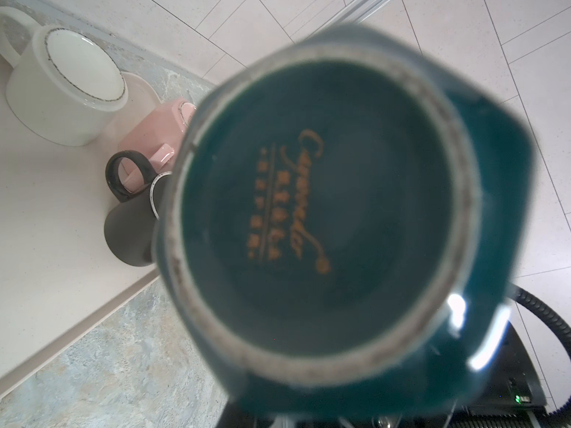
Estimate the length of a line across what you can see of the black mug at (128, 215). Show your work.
Real size ≈ 11.6 cm
Edge pixels: (120, 259), (141, 153)
Apparent size = √((141 - 120)² + (259 - 153)²) = 108 px
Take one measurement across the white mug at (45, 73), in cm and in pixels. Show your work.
Real size ≈ 9.8 cm
Edge pixels: (14, 112), (77, 33)
Apparent size = √((77 - 14)² + (112 - 33)²) = 101 px
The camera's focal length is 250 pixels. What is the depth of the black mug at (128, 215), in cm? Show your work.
Distance from the camera = focal length × real size / apparent size = 250 × 11.6 / 108 = 26.9 cm
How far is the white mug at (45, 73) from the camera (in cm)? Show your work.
Distance from the camera = focal length × real size / apparent size = 250 × 9.8 / 101 = 24.3 cm
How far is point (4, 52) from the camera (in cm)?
24.6
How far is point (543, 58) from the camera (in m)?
0.463
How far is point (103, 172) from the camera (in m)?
0.308
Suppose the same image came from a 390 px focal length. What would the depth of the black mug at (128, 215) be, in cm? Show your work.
Distance from the camera = focal length × real size / apparent size = 390 × 11.6 / 108 = 41.9 cm
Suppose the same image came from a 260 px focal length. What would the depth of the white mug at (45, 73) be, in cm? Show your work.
Distance from the camera = focal length × real size / apparent size = 260 × 9.8 / 101 = 25.2 cm
